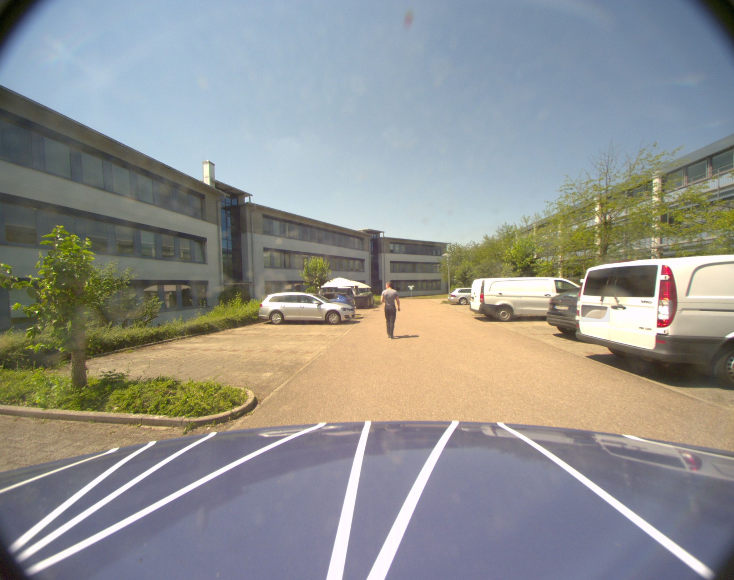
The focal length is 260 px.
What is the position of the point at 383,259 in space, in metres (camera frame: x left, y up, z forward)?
(-2.49, 5.39, 42.20)

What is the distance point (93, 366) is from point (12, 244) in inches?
374

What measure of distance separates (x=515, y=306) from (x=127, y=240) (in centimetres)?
1986

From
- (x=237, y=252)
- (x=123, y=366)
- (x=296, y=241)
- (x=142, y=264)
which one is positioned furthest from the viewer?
(x=296, y=241)

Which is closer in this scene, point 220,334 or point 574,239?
point 220,334

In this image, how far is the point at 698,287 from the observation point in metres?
3.55

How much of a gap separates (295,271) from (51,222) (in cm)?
1761

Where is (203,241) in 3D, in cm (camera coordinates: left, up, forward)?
(1218, 375, 1899)

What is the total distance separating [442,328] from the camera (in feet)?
33.6

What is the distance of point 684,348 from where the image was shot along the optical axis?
3.52 metres

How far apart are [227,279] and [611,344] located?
24.6 meters

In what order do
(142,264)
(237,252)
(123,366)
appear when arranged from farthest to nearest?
(237,252) > (142,264) > (123,366)

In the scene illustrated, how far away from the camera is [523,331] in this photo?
30.4ft

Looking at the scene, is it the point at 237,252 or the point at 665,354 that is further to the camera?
the point at 237,252

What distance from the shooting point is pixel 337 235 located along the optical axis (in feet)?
111

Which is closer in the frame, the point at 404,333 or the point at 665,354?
the point at 665,354

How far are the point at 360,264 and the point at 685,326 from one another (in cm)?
3532

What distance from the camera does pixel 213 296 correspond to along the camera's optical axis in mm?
19974

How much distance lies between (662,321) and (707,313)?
430 millimetres

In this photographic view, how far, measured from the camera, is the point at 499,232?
30.6 metres

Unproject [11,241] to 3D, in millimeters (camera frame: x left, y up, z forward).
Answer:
(13925, 1978, 10052)

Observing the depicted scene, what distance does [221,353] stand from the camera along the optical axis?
7.04 meters

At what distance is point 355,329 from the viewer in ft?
35.6
